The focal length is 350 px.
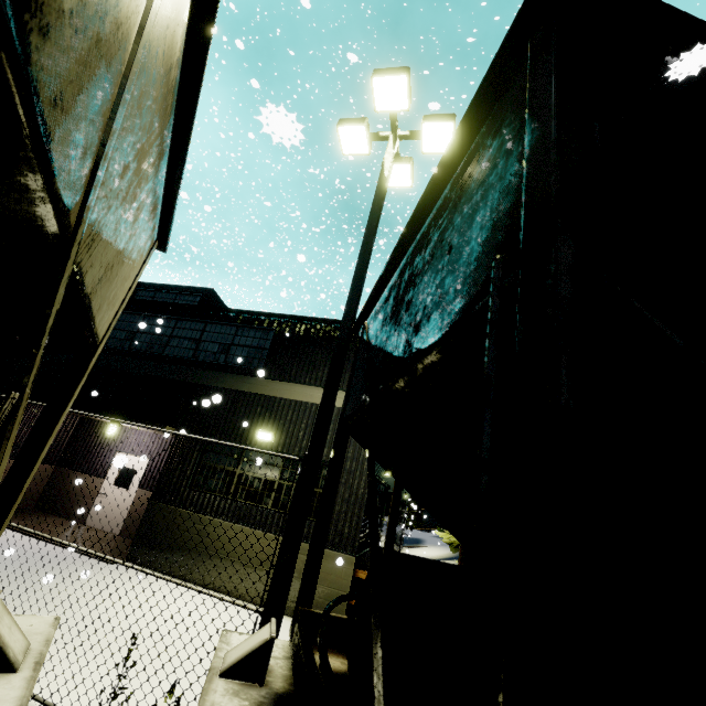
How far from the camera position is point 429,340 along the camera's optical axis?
5.01 feet

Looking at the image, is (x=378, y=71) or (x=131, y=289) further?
(x=378, y=71)

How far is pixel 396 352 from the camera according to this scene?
6.70 feet

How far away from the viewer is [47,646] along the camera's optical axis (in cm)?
201

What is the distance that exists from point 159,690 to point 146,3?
6.69 meters

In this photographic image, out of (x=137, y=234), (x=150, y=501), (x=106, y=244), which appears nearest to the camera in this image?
(x=106, y=244)

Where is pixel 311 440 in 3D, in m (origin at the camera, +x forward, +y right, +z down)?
(4.97, -0.58, 1.23)

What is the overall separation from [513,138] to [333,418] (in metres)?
9.09

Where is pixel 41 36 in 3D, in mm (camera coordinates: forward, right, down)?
(742, -655, -664)

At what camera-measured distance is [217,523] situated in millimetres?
9273

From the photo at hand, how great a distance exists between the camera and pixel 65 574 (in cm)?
758

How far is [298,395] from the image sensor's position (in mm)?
10383

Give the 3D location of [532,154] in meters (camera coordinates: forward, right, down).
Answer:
(1.05, 0.53, -0.59)

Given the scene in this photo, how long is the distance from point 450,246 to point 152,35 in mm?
1371

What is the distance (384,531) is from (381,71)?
1428 cm

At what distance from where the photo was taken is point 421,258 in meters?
2.08

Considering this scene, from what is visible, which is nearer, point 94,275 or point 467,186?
point 467,186

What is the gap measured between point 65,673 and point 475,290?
669 centimetres

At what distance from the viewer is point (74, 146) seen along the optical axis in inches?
42.0

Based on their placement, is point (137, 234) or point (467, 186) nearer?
point (467, 186)

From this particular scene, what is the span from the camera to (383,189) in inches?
267

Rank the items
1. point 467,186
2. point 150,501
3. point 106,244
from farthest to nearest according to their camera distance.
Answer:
point 150,501
point 106,244
point 467,186

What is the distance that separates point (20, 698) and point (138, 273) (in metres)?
2.64
